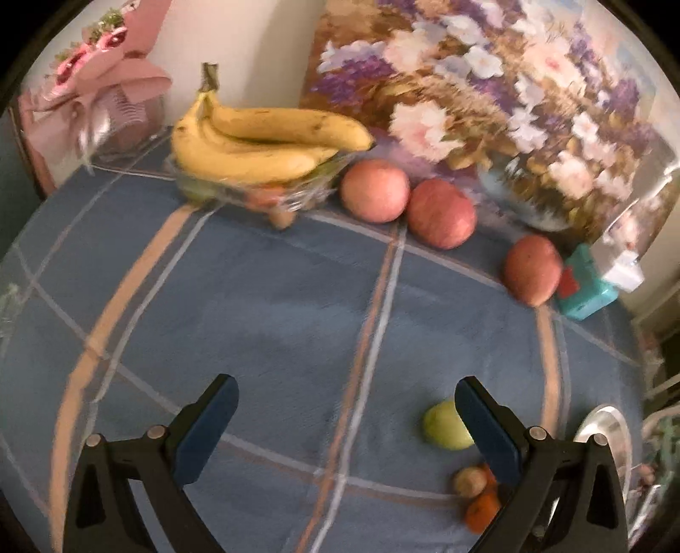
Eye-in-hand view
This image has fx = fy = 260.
- Need depth of the point at (248, 372) from the camera. (Unit: centimetres)
- 17.7 centimeters
- Which is nearest the camera out of the point at (145, 389) and the point at (148, 291)?
- the point at (145, 389)
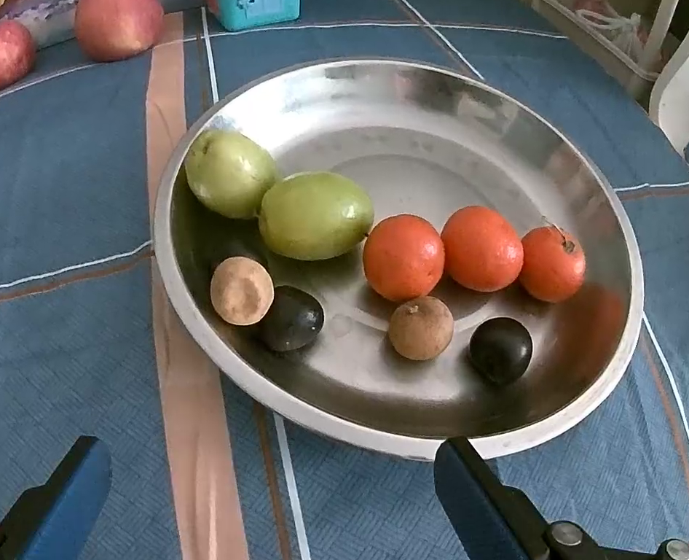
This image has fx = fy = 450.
- Need depth of the point at (299, 122) from the camera. (Unit: centimetres)
- 25.4 centimeters
